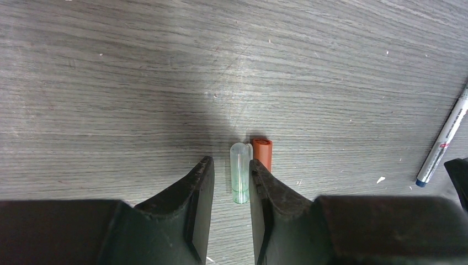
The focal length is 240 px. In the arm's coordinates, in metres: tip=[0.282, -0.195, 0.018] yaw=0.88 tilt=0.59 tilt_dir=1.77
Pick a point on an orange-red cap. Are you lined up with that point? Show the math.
Orange-red cap: pixel (262, 153)
Spot straight below the gripper: (229, 162)
Gap right in the picture ≈ 0.020 m
Gap up in the picture ≈ 0.005 m
Picture right, in the arm's axes = (cos(yaw), sin(yaw)) = (cos(0.88), sin(0.88)) = (0.637, 0.771)
Picture up, in the arm's axes = (-sin(yaw), cos(yaw)) = (-0.771, 0.637)
Move = gap right · picture right + gap up · picture up = 0.020 · (0.637, 0.771) + 0.005 · (-0.771, 0.637) = (0.009, 0.019) m
Goal = tip + move = (0.282, -0.195) + (0.009, 0.019) = (0.291, -0.176) m
Length of the move = √(0.009² + 0.019²) = 0.021 m
Lined up (within 0.02 m)? 0.021 ≥ 0.02, so no
